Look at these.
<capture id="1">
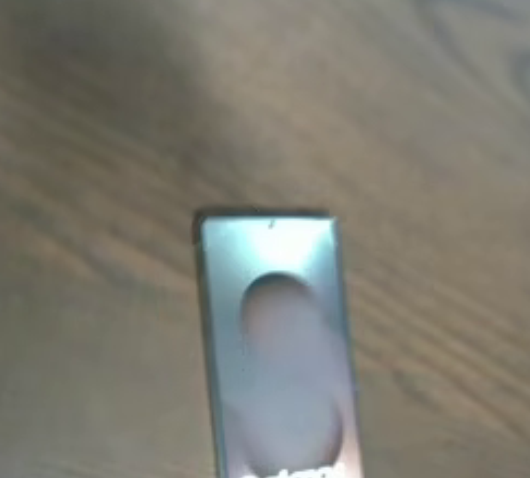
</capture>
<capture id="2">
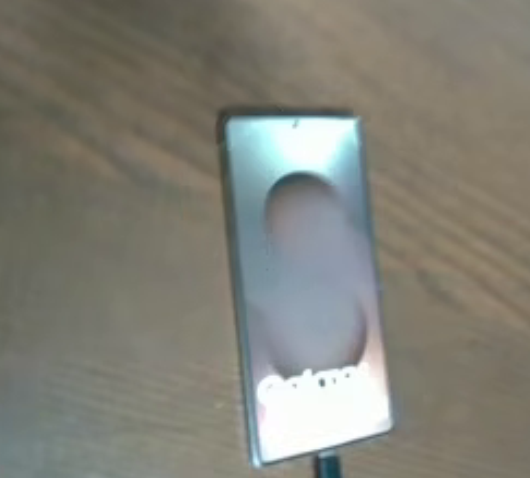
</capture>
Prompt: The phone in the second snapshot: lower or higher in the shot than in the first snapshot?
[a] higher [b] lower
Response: a

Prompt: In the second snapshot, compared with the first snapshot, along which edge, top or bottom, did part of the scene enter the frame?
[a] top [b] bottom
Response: b

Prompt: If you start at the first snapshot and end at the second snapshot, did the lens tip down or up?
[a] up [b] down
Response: b

